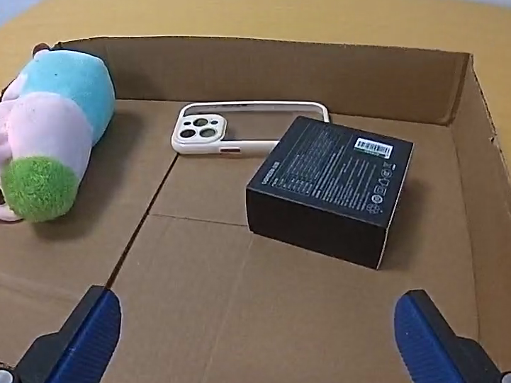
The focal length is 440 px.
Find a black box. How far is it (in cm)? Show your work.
Position in the image: (325, 192)
Edge pixels: (259, 167), (396, 206)
Span in the image = sqrt((396 - 259)**2 + (206 - 167)**2) = 142 px
True span ~ 9.9 cm
Distance = focal length * true span / span in the image = 440 * 9.9 / 142 = 30.7 cm
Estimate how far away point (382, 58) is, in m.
0.396
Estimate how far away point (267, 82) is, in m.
0.438
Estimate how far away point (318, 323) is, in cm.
26.2
